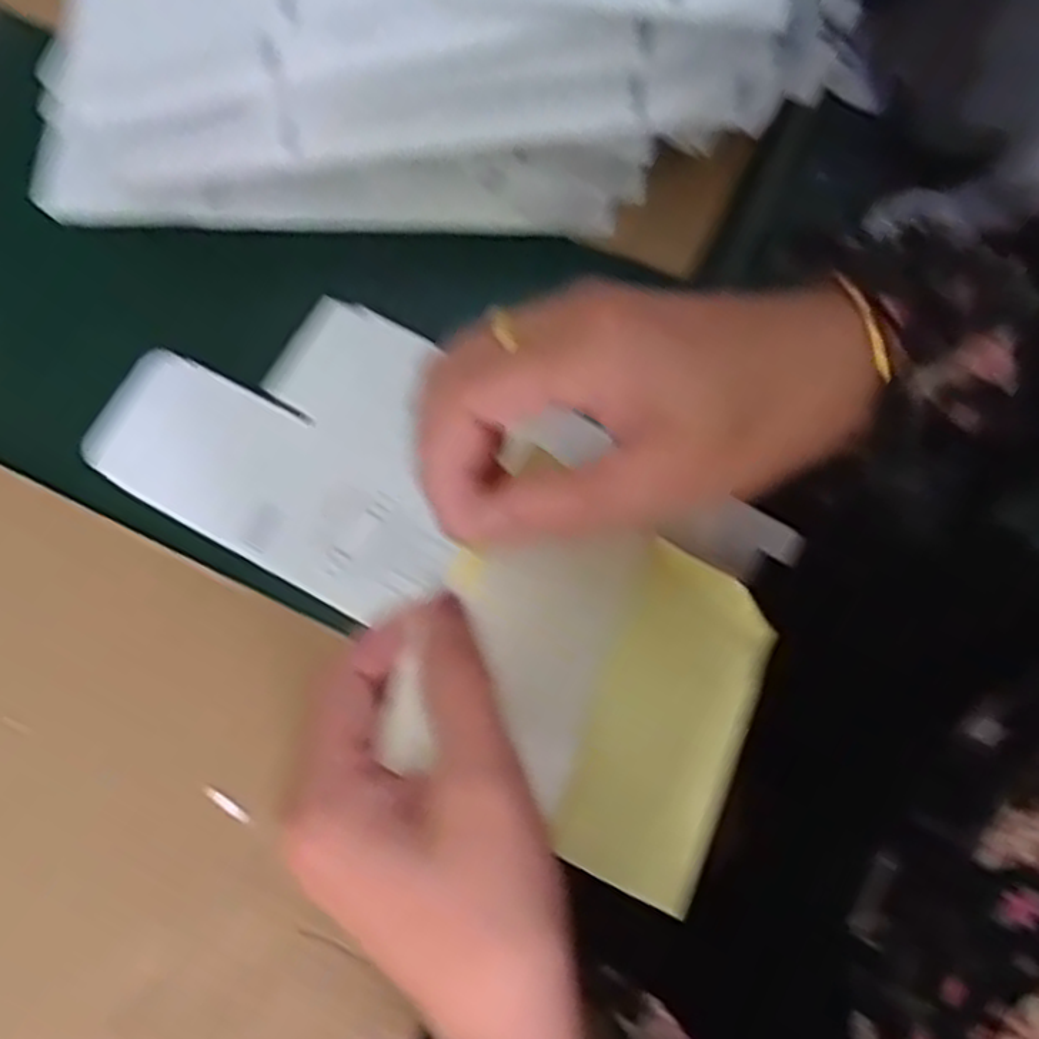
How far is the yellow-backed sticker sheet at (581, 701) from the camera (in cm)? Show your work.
Opposite edges: (391, 672), (713, 832)
True span ~ 12.2 cm
Span in the image = sqrt((713 - 391)**2 + (832 - 672)**2) = 360 px
Focal length ~ 990 px
Distance = focal length * true span / span in the image = 990 * 12.2 / 360 = 33.5 cm
